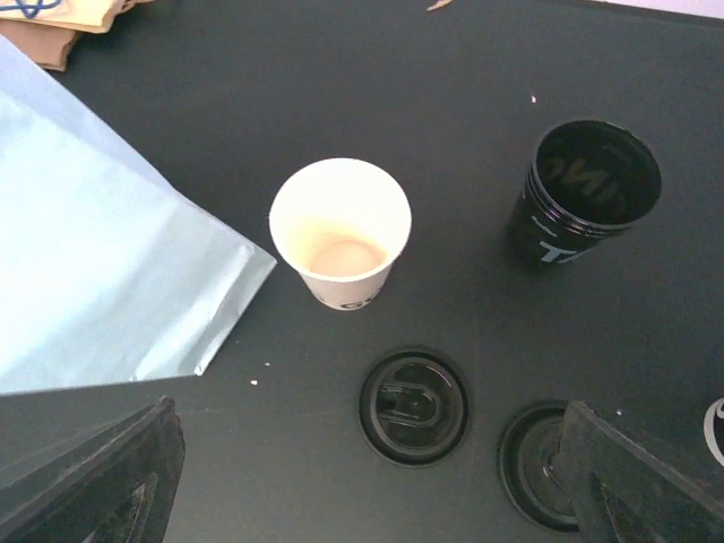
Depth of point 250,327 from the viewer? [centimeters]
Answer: Somewhere near 36.9 centimeters.
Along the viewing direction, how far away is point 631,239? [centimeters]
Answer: The depth is 39.4 centimeters.
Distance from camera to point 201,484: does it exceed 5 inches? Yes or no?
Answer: Yes
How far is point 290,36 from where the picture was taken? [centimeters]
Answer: Approximately 48.5 centimeters.
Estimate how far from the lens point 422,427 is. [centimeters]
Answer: Looks like 32.1 centimeters.
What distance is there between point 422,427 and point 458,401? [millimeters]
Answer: Roughly 33 millimeters.
